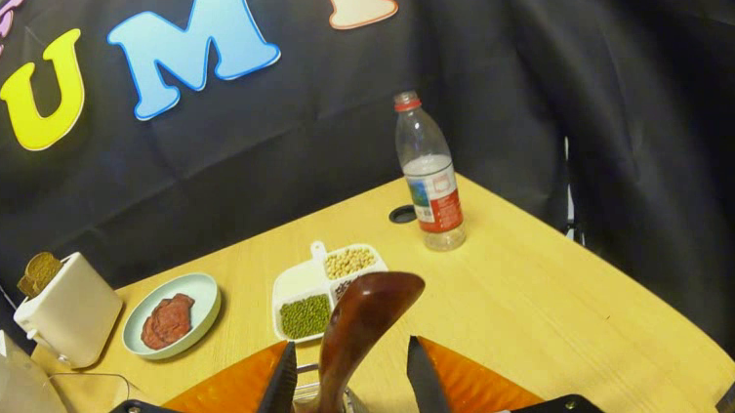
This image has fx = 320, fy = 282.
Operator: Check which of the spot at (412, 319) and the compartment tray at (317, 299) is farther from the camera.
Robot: The compartment tray at (317, 299).
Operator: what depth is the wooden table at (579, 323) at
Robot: Approx. 219 mm.
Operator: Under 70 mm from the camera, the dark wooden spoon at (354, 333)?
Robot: No.
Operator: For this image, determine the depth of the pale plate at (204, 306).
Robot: Approx. 413 mm.
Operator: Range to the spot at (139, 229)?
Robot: Approx. 603 mm.
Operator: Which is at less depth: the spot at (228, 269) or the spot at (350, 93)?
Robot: The spot at (228, 269).
